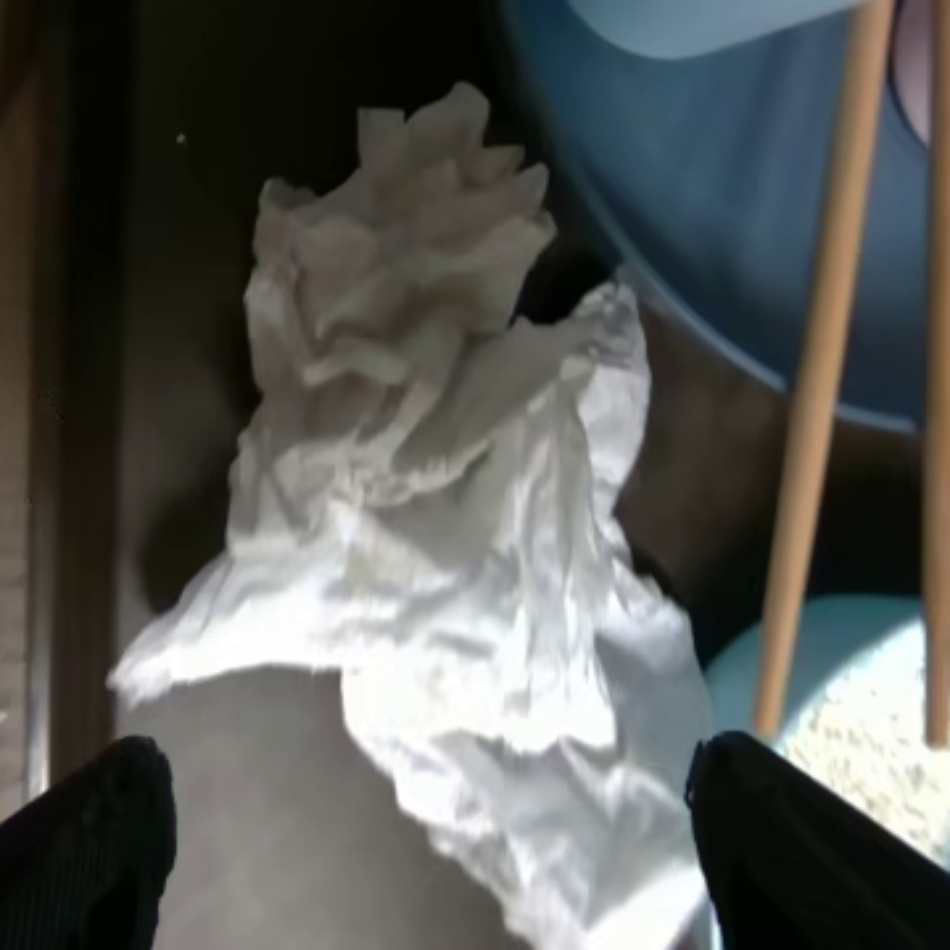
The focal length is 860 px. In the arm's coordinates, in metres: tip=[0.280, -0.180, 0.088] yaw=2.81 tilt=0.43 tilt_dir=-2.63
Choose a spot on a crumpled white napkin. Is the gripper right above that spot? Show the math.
Crumpled white napkin: pixel (436, 529)
Spot straight below the gripper: (321, 621)
Error right in the image: about 0.021 m
Error up in the image: about 0.016 m
Image right, in the arm's axes = (cos(yaw), sin(yaw)) = (cos(2.81), sin(2.81)) = (-0.946, 0.326)
Image up, in the arm's axes = (-sin(yaw), cos(yaw)) = (-0.326, -0.946)
Move = error right * image right + error up * image up = 0.021 * (-0.946, 0.326) + 0.016 * (-0.326, -0.946) = (-0.025, -0.008) m
New position = tip + move = (0.280, -0.180) + (-0.025, -0.008) = (0.255, -0.188) m
Distance to move = sqrt((-0.025)^2 + (-0.008)^2) = 0.026 m
Lined up (within 0.02 m)? 0.026 >= 0.02, so no
